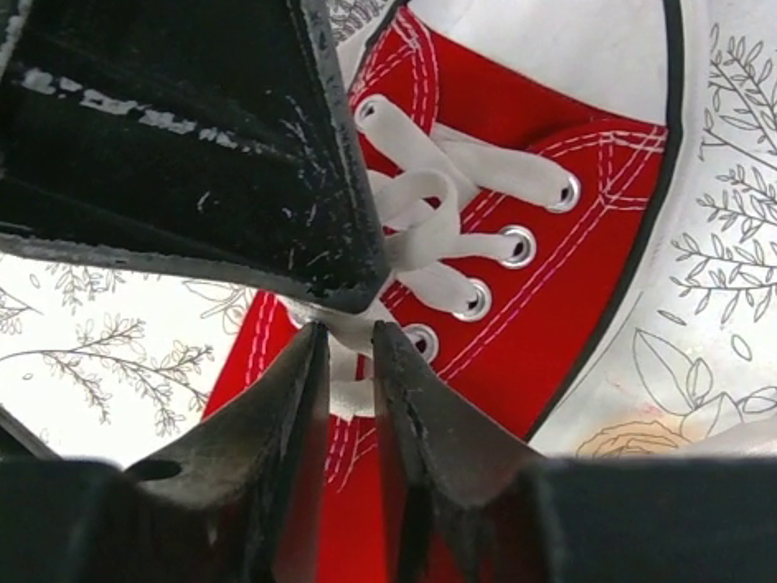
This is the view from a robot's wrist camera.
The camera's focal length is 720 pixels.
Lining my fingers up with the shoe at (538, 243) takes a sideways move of 4 centimetres to the right.
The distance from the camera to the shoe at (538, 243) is 16 centimetres.
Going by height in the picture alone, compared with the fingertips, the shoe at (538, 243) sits higher.
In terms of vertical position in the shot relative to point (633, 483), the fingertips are further up.
